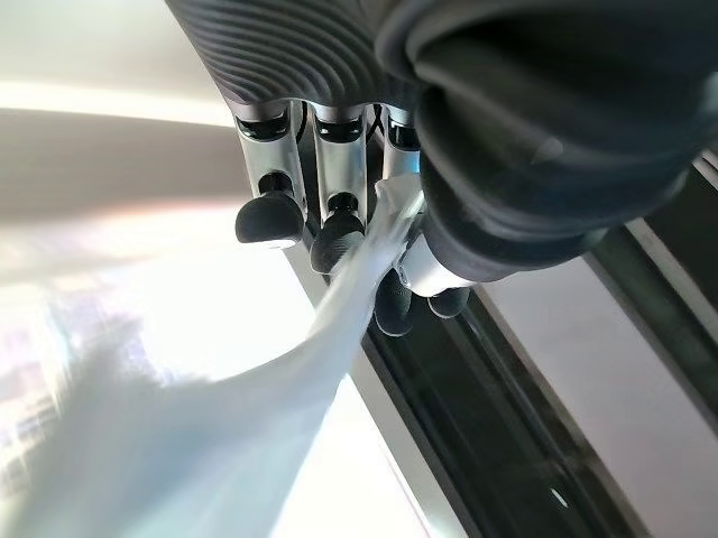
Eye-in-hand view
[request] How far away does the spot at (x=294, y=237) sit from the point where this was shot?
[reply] 13.6 cm.
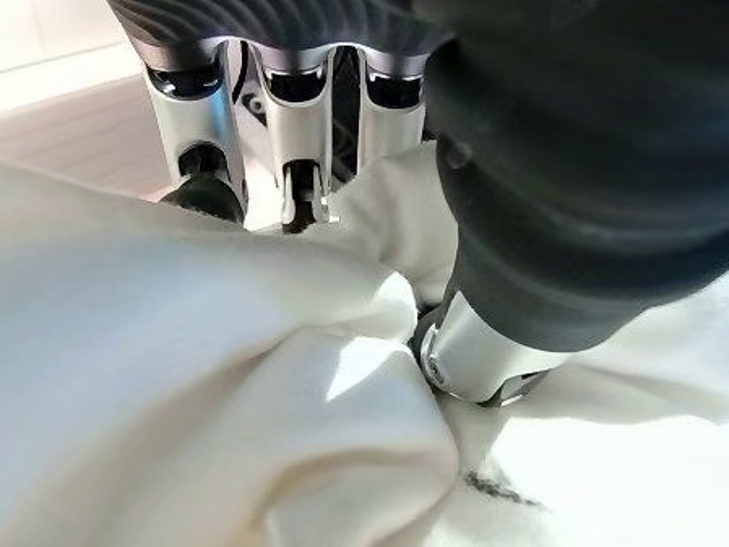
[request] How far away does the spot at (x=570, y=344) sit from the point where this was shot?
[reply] 7.7 cm.
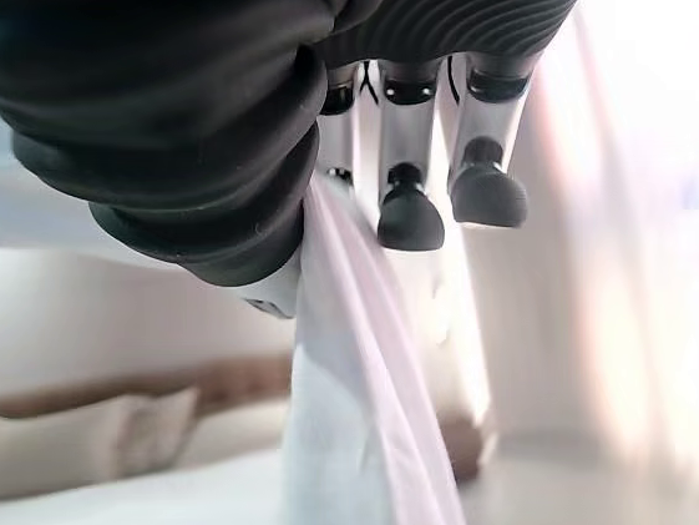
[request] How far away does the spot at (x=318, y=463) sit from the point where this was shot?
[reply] 13.1 cm.
